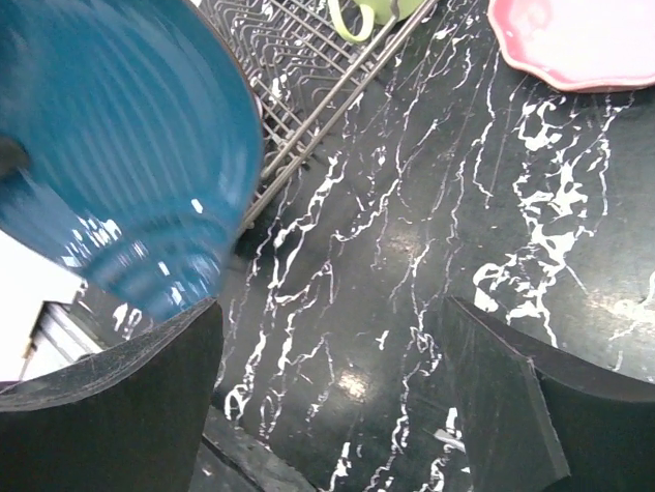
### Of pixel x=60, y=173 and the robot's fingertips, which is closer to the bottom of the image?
the robot's fingertips

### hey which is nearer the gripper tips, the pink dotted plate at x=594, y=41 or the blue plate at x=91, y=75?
the blue plate

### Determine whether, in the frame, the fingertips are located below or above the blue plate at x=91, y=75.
below

